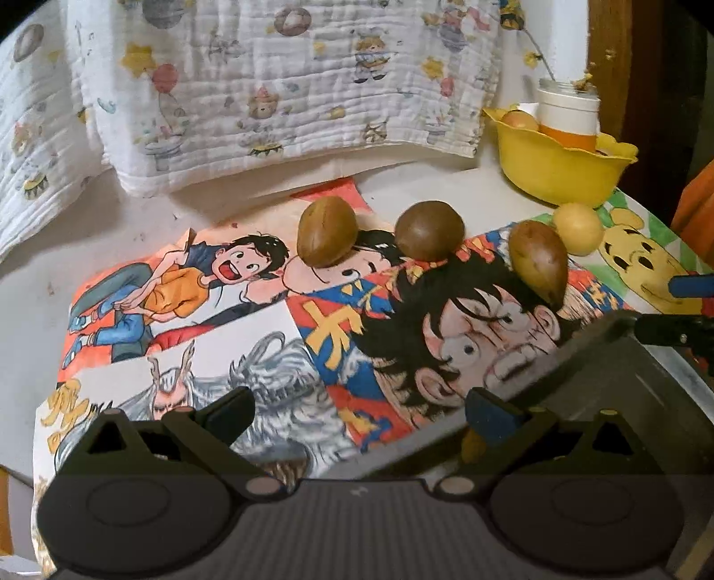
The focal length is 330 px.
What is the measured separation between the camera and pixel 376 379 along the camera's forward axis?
0.211 metres

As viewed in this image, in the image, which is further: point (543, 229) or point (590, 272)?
point (590, 272)

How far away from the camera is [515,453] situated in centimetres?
6.9

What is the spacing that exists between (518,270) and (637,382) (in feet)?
0.446

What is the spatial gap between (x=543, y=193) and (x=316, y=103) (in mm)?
282

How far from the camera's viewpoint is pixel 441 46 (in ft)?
0.903

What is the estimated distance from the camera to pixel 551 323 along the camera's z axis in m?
0.233

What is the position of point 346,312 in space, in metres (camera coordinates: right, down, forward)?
(-0.011, 0.003, 0.253)

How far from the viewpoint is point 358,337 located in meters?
0.236

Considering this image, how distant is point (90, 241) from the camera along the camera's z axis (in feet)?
0.890

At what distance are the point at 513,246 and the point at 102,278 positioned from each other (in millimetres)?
422

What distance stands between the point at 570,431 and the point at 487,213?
1.066 ft

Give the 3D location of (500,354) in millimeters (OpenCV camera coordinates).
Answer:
(98, 32, 215)

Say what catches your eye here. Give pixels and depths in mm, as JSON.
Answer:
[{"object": "cartoon mat", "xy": [248, 308], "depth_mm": 264}]

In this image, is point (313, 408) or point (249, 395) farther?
point (313, 408)

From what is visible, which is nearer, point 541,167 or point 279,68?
point 279,68

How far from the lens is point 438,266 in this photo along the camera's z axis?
287 mm

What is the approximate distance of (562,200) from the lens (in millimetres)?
334
